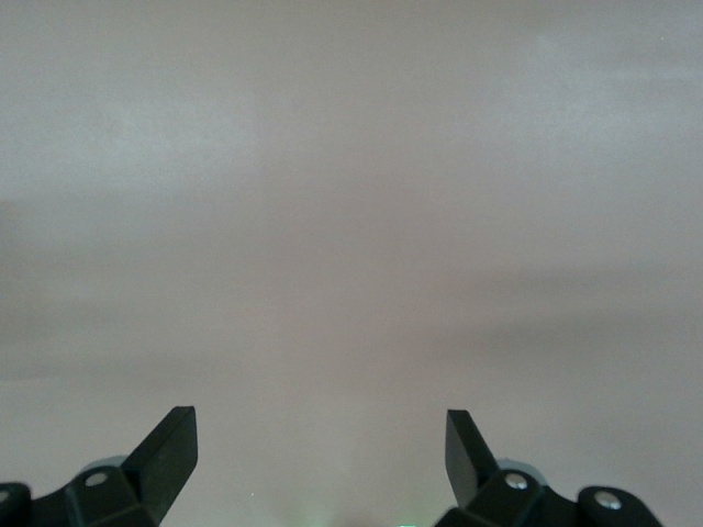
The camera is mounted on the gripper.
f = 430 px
the point at (260, 290) depth estimate - 568 mm.
sensor-to-point at (684, 403) distance - 598 mm.
closest between the point at (215, 156) and the point at (540, 511) - The point at (540, 511).
